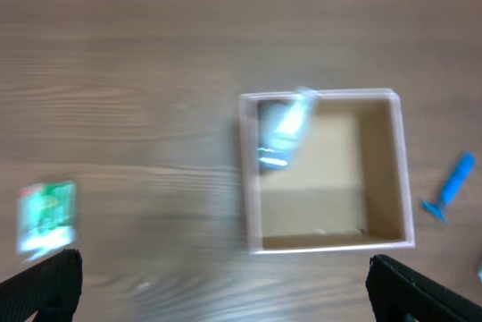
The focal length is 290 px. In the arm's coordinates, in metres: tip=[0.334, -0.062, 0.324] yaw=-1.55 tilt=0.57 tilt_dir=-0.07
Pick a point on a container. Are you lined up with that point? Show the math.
Container: at (328, 205)
Where the gripper would land: (214, 209)
Error right in the image ≈ 0.170 m
Error up in the image ≈ 0.007 m
Image right, in the arm's axes = (cos(yaw), sin(yaw)) = (cos(-1.55), sin(-1.55)) = (0.021, -1.000)
Image up, in the arm's axes = (-sin(yaw), cos(yaw)) = (1.000, 0.021)
Move = error right × image right + error up × image up = 0.170 × (0.021, -1.000) + 0.007 × (1.000, 0.021) = (0.011, -0.170) m
Target = tip + move = (0.334, -0.062) + (0.011, -0.170) = (0.345, -0.232) m
Distance to move = √(0.011² + (-0.170)²) = 0.170 m
Lined up (within 0.02 m)? 0.170 ≥ 0.02, so no
